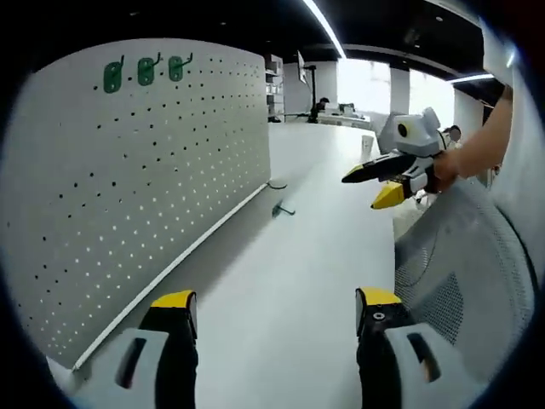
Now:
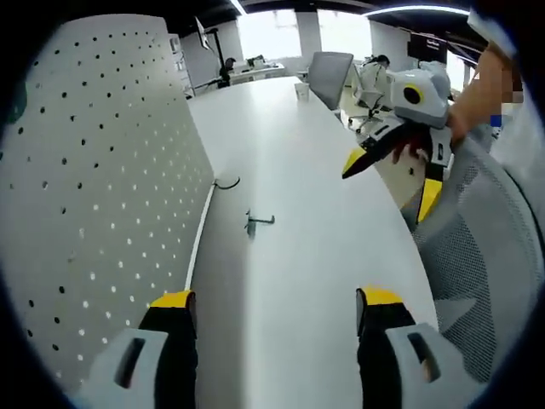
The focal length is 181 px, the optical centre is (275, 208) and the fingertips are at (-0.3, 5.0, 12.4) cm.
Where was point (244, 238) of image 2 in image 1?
[269, 217]
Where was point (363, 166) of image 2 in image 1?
[360, 178]
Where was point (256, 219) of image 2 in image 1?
[282, 208]
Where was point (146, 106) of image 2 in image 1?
[234, 113]
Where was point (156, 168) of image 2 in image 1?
[225, 153]
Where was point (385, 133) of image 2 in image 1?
[383, 159]
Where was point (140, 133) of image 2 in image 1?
[223, 128]
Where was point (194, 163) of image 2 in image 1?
[258, 161]
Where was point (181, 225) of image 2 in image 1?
[225, 195]
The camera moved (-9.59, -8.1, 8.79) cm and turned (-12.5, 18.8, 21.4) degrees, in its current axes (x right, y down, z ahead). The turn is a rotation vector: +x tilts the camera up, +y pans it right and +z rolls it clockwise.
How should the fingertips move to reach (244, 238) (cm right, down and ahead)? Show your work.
In image 1: (269, 217)
Lens distortion: small
Without the rotation = (269, 217) rotated by (12.5, -18.8, -21.4) degrees = (204, 191)
Shift in y = 191 - 238 = -47 px
Pixels from centre = 191 - 208 = -17 px
Depth = (focal length × move down - pixels from centre × move ahead) / shift = (181 × (-8.1) - (-17) × 8.79) / (-47) = (-1466.1 - (-149.43)) / (-47) = -1316.67 / (-47) = 28.0 cm
Right of the camera = (x - centre x) × depth / focal length = (244 - 275) × 28.0 / 181 = -4.8 cm
Down from the camera = (y - centre y) × depth / focal length = (238 - 208) × 28.0 / 181 = 4.6 cm
From the fingertips = (right, down, depth) - fingertips = (-4.8, 4.6, 28.0) - (-0.3, 5.0, 12.4) = (-4.5, -0.4, 15.6) cm
Would the fingertips close on that exact spot? no
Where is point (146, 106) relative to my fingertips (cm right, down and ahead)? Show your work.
In image 1: (234, 113)
Lens distortion: too large to triangulate
Depth ≈ 15.4 cm
Right of the camera ≈ -15.8 cm
Down from the camera ≈ -12.5 cm
From the fingertips = (right, down, depth) - fingertips = (-15.8, -12.5, 15.4) - (-0.3, 5.0, 12.4) = (-15.5, -17.5, 3.0) cm
Would the fingertips close on that exact spot? no
